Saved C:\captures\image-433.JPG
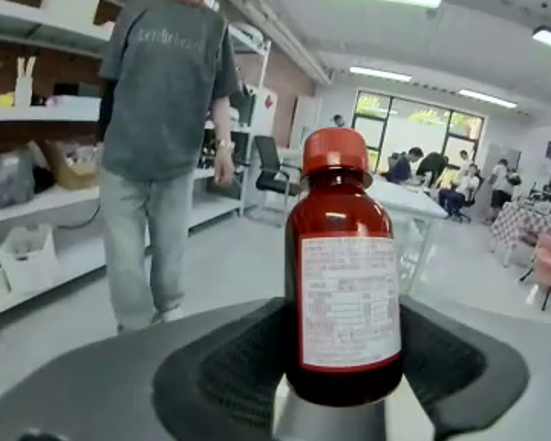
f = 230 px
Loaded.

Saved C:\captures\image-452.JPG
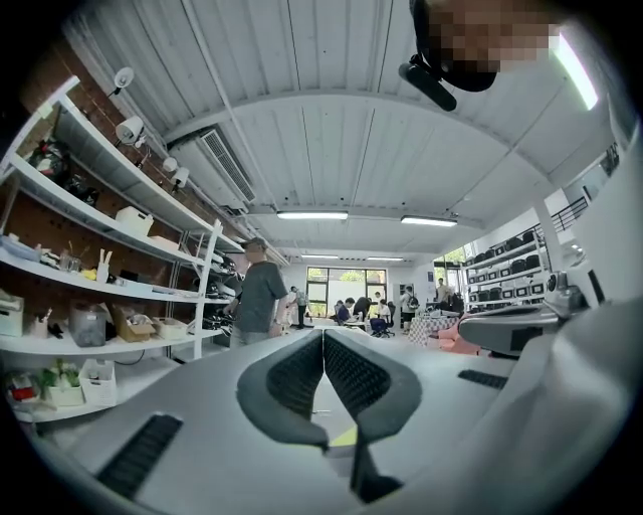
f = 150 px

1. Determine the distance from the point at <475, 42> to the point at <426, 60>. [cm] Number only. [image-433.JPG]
102
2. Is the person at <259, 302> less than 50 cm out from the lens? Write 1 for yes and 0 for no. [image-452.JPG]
0
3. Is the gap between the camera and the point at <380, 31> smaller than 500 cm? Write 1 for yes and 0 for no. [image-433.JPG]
1
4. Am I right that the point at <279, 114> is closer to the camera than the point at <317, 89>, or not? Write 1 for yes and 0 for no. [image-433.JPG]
1
